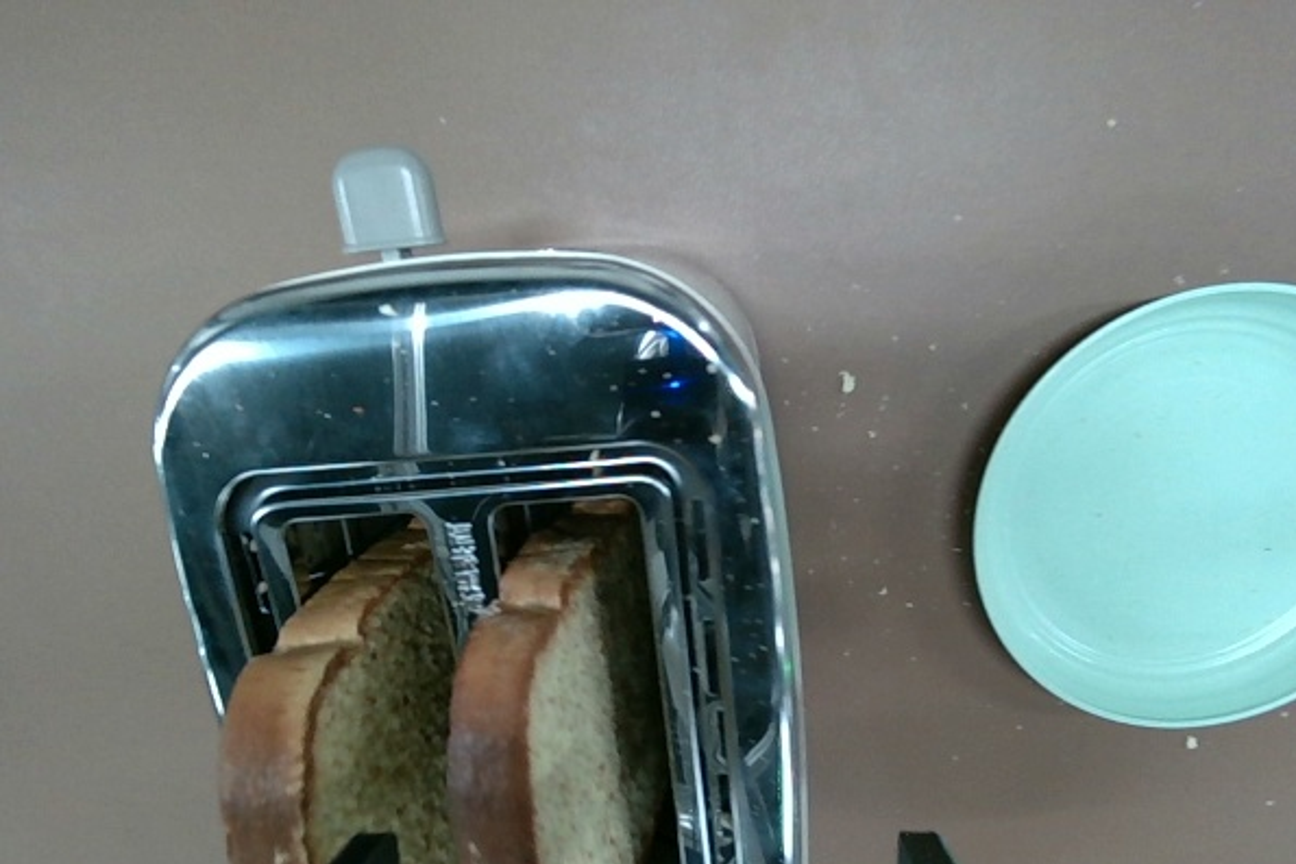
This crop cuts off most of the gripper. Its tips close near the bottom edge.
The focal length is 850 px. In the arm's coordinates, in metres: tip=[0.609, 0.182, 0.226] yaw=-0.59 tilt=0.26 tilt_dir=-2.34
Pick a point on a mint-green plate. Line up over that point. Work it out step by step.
Mint-green plate: pixel (1183, 527)
Spot straight below the gripper: (672, 705)
Gap right in the picture ≈ 0.217 m
Gap up in the picture ≈ -0.016 m, after correcting for the viewing angle (in raw pixels, the point is above the landing spot)
Picture right, in the arm's axes = (cos(yaw), sin(yaw)) = (cos(-0.59), sin(-0.59)) = (0.831, -0.556)
Picture up, in the arm's axes = (-sin(yaw), cos(yaw)) = (0.556, 0.831)
Move = gap right × picture right + gap up × picture up = 0.217 × (0.831, -0.556) + (-0.016) × (0.556, 0.831) = (0.171, -0.134) m
Target = tip + move = (0.609, 0.182) + (0.171, -0.134) = (0.780, 0.048) m
Length of the move = √(0.171² + (-0.134)²) = 0.217 m
Already lined up (within 0.02 m)? 0.217 ≥ 0.02, so no
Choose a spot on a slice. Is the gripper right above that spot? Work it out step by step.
Slice: pixel (558, 745)
Spot straight below the gripper: (672, 705)
Gap right in the picture ≈ -0.023 m
Gap up in the picture ≈ 0.006 m, after correcting for the viewing angle (in raw pixels, the point is below the landing spot)
Picture right, in the arm's axes = (cos(yaw), sin(yaw)) = (cos(-0.59), sin(-0.59)) = (0.831, -0.556)
Picture up, in the arm's axes = (-sin(yaw), cos(yaw)) = (0.556, 0.831)
Move = gap right × picture right + gap up × picture up = -0.023 × (0.831, -0.556) + 0.006 × (0.556, 0.831) = (-0.016, 0.018) m
Target = tip + move = (0.609, 0.182) + (-0.016, 0.018) = (0.593, 0.200) m
Length of the move = √((-0.016)² + 0.018²) = 0.024 m
Lined up (within 0.02 m)? 0.024 ≥ 0.02, so no
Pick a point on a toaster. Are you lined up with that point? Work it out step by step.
Toaster: pixel (462, 397)
Spot straight below the gripper: (672, 705)
Gap right in the picture ≈ -0.044 m
Gap up in the picture ≈ 0.080 m
Picture right, in the arm's axes = (cos(yaw), sin(yaw)) = (cos(-0.59), sin(-0.59)) = (0.831, -0.556)
Picture up, in the arm's axes = (-sin(yaw), cos(yaw)) = (0.556, 0.831)
Move = gap right × picture right + gap up × picture up = -0.044 × (0.831, -0.556) + 0.080 × (0.556, 0.831) = (0.008, 0.091) m
Target = tip + move = (0.609, 0.182) + (0.008, 0.091) = (0.617, 0.273) m
Length of the move = √(0.008² + 0.091²) = 0.091 m
Lined up (within 0.02 m)? 0.091 ≥ 0.02, so no
